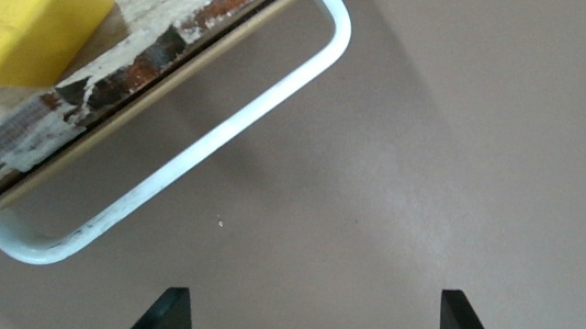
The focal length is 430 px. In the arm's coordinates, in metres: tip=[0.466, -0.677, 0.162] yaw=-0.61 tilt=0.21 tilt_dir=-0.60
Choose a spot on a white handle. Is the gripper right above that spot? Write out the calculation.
White handle: at (13, 235)
Spot straight below the gripper: (283, 213)
Error right in the image ≈ -0.113 m
Error up in the image ≈ 0.033 m (as if seen from straight overhead; perspective puts the point's pixel below the landing spot)
Image right, in the arm's axes = (cos(yaw), sin(yaw)) = (cos(-0.61), sin(-0.61)) = (0.820, -0.573)
Image up, in the arm's axes = (-sin(yaw), cos(yaw)) = (0.573, 0.820)
Move = error right × image right + error up × image up = -0.113 × (0.820, -0.573) + 0.033 × (0.573, 0.820) = (-0.074, 0.092) m
Target = tip + move = (0.466, -0.677) + (-0.074, 0.092) = (0.392, -0.585) m
Distance to move = √((-0.074)² + 0.092²) = 0.118 m
Lined up (within 0.02 m)? 0.118 ≥ 0.02, so no
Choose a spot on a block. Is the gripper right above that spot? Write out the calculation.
Block: at (45, 7)
Spot straight below the gripper: (283, 213)
Error right in the image ≈ -0.088 m
Error up in the image ≈ 0.113 m
Image right, in the arm's axes = (cos(yaw), sin(yaw)) = (cos(-0.61), sin(-0.61)) = (0.820, -0.573)
Image up, in the arm's axes = (-sin(yaw), cos(yaw)) = (0.573, 0.820)
Move = error right × image right + error up × image up = -0.088 × (0.820, -0.573) + 0.113 × (0.573, 0.820) = (-0.007, 0.143) m
Target = tip + move = (0.466, -0.677) + (-0.007, 0.143) = (0.459, -0.534) m
Distance to move = √((-0.007)² + 0.143²) = 0.143 m
Lined up (within 0.02 m)? 0.143 ≥ 0.02, so no
